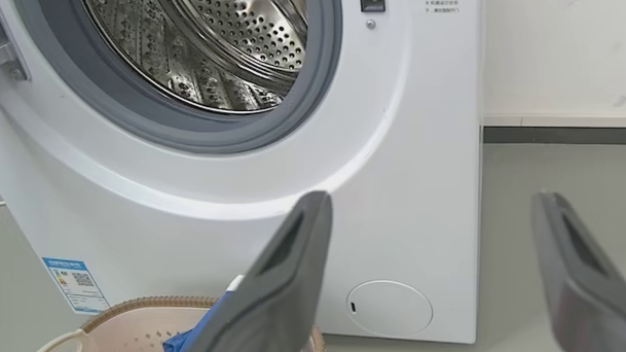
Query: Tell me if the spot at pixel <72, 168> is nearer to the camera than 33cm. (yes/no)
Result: no
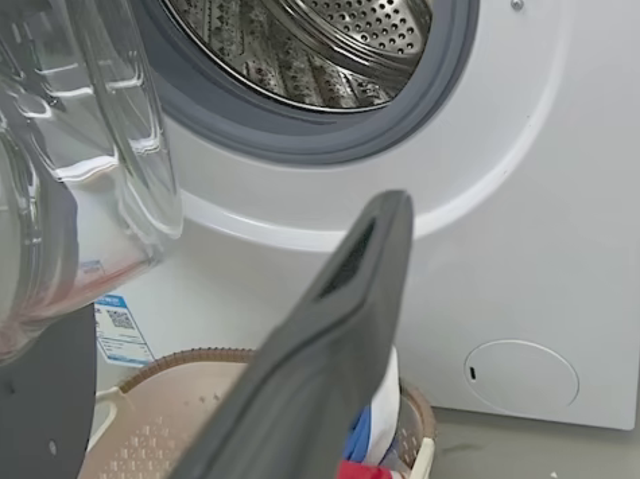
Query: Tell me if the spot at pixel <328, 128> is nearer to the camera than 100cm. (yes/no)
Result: yes
